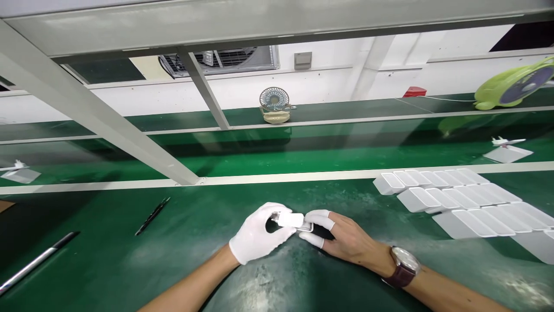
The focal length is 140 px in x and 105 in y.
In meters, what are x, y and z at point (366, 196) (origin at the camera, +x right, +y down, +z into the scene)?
(0.238, 0.143, 0.370)

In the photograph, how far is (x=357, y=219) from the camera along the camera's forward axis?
32.6 cm

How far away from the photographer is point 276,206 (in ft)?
0.933

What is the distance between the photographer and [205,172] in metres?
0.497

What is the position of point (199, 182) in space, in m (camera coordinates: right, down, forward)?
(-0.266, 0.114, 0.452)

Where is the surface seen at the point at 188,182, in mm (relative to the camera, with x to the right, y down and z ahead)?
(-285, 103, 424)

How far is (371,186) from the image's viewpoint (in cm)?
39.8

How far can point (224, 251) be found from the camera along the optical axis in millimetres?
253

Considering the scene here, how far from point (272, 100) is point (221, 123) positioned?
308mm

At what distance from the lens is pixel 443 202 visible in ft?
0.974

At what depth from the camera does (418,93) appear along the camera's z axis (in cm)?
194.2

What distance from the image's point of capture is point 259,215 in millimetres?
265

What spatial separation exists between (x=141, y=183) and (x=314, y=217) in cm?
57.6

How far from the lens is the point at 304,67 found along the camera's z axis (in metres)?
1.699
